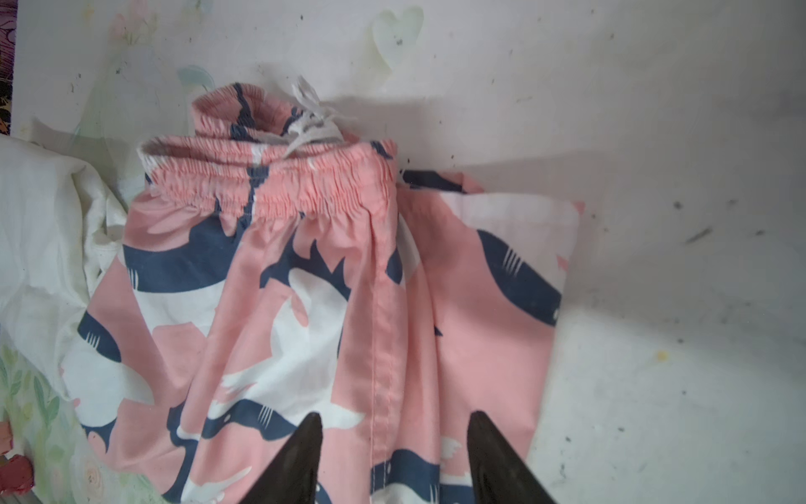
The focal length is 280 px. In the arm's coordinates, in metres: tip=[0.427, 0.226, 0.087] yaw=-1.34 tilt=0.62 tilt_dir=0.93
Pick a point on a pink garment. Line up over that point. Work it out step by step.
Pink garment: pixel (303, 286)
Spot straight below the gripper: (431, 377)
Gap right in the picture ≈ -0.054 m
Gap up in the picture ≈ 0.041 m
Picture right, in the arm's axes = (cos(yaw), sin(yaw)) = (cos(-1.34), sin(-1.34)) = (0.229, -0.973)
Picture up, in the arm's axes = (-sin(yaw), cos(yaw)) = (0.973, 0.229)
Move = gap right × picture right + gap up × picture up = -0.054 × (0.229, -0.973) + 0.041 × (0.973, 0.229) = (0.028, 0.062) m
New position = tip + move = (0.427, 0.226) + (0.028, 0.062) = (0.455, 0.288) m
Distance to move = √(0.028² + 0.062²) = 0.068 m
Lined up before the move (within 0.02 m)? 0.068 ≥ 0.02, so no
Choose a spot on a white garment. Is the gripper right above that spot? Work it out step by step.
White garment: pixel (63, 217)
Spot straight below the gripper: (431, 377)
Gap right in the picture ≈ -0.363 m
Gap up in the picture ≈ 0.095 m
Picture right, in the arm's axes = (cos(yaw), sin(yaw)) = (cos(-1.34), sin(-1.34)) = (0.229, -0.973)
Picture up, in the arm's axes = (-sin(yaw), cos(yaw)) = (0.973, 0.229)
Move = gap right × picture right + gap up × picture up = -0.363 × (0.229, -0.973) + 0.095 × (0.973, 0.229) = (0.009, 0.375) m
New position = tip + move = (0.427, 0.226) + (0.009, 0.375) = (0.436, 0.601) m
Distance to move = √(0.009² + 0.375²) = 0.375 m
Lined up (within 0.02 m)? 0.375 ≥ 0.02, so no
